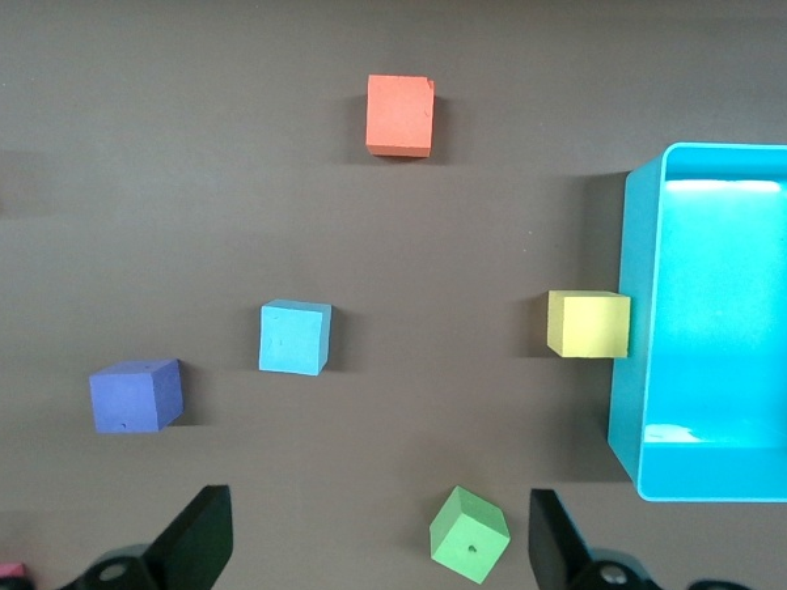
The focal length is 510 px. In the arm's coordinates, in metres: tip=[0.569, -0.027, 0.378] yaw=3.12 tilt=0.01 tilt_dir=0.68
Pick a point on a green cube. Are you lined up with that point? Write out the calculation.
Green cube: pixel (469, 530)
Going straight down, the gripper lands at: (406, 329)
Gap right in the picture ≈ 0.062 m
Gap up in the picture ≈ -0.201 m
Picture right, in the arm's axes = (cos(yaw), sin(yaw)) = (cos(3.12), sin(3.12)) = (-1.000, 0.022)
Picture up, in the arm's axes = (-sin(yaw), cos(yaw)) = (-0.022, -1.000)
Move = gap right × picture right + gap up × picture up = 0.062 × (-1.000, 0.022) + (-0.201) × (-0.022, -1.000) = (-0.058, 0.202) m
Target = tip + move = (0.569, -0.027) + (-0.058, 0.202) = (0.511, 0.175) m
Length of the move = √((-0.058)² + 0.202²) = 0.210 m
Lined up (within 0.02 m)? 0.210 ≥ 0.02, so no
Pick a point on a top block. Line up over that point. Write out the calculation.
Top block: pixel (398, 111)
Going straight down, the gripper lands at: (406, 329)
Gap right in the picture ≈ -0.003 m
Gap up in the picture ≈ 0.207 m
Picture right, in the arm's axes = (cos(yaw), sin(yaw)) = (cos(3.12), sin(3.12)) = (-1.000, 0.022)
Picture up, in the arm's axes = (-sin(yaw), cos(yaw)) = (-0.022, -1.000)
Move = gap right × picture right + gap up × picture up = -0.003 × (-1.000, 0.022) + 0.207 × (-0.022, -1.000) = (-0.002, -0.207) m
Target = tip + move = (0.569, -0.027) + (-0.002, -0.207) = (0.567, -0.234) m
Length of the move = √((-0.002)² + (-0.207)²) = 0.207 m
Lined up before the move (within 0.02 m)? 0.207 ≥ 0.02, so no
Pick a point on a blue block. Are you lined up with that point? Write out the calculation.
Blue block: pixel (136, 395)
Going straight down, the gripper lands at: (406, 329)
Gap right in the picture ≈ -0.263 m
Gap up in the picture ≈ -0.055 m
Picture right, in the arm's axes = (cos(yaw), sin(yaw)) = (cos(3.12), sin(3.12)) = (-1.000, 0.022)
Picture up, in the arm's axes = (-sin(yaw), cos(yaw)) = (-0.022, -1.000)
Move = gap right × picture right + gap up × picture up = -0.263 × (-1.000, 0.022) + (-0.055) × (-0.022, -1.000) = (0.264, 0.049) m
Target = tip + move = (0.569, -0.027) + (0.264, 0.049) = (0.833, 0.022) m
Length of the move = √(0.264² + 0.049²) = 0.269 m
Lined up (within 0.02 m)? 0.269 ≥ 0.02, so no
